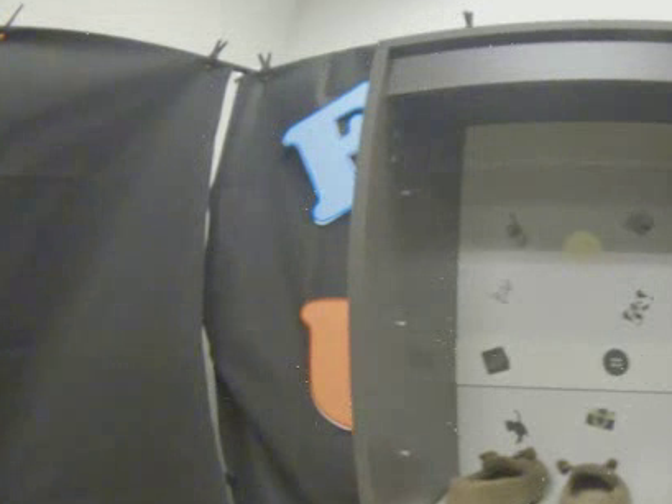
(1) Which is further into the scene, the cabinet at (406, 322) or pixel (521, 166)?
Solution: Pixel (521, 166) is further.
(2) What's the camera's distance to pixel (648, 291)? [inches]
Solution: The depth is 25 inches.
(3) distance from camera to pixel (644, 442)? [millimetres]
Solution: Somewhere near 588 millimetres.
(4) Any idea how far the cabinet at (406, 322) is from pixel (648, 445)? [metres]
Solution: Roughly 0.39 metres in a straight line.
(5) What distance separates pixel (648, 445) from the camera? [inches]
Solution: Maybe 23 inches.
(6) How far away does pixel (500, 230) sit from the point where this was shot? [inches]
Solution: Roughly 30 inches.
